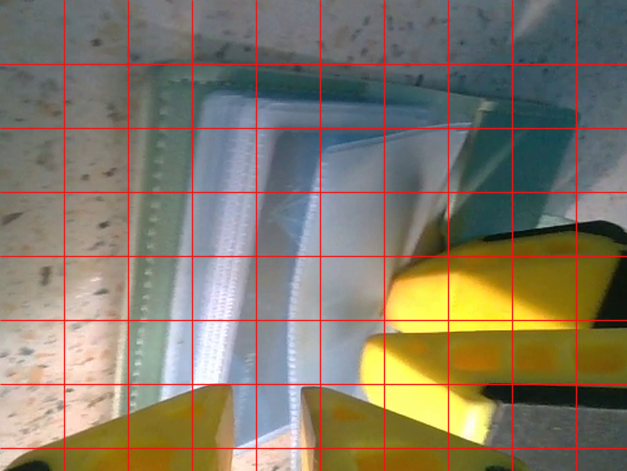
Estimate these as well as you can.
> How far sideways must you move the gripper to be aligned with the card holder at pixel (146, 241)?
1.0 in left
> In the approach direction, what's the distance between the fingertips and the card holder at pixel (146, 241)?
~1.1 in
